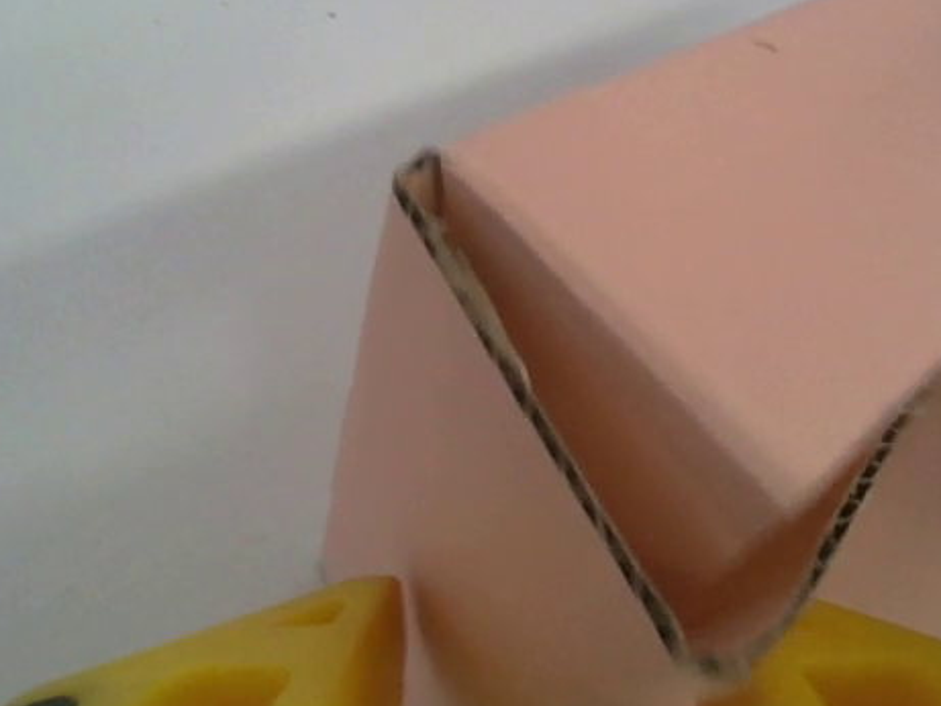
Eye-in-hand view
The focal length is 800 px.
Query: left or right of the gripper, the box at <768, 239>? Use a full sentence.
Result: Relative to my fingers, the box at <768, 239> is on my right.
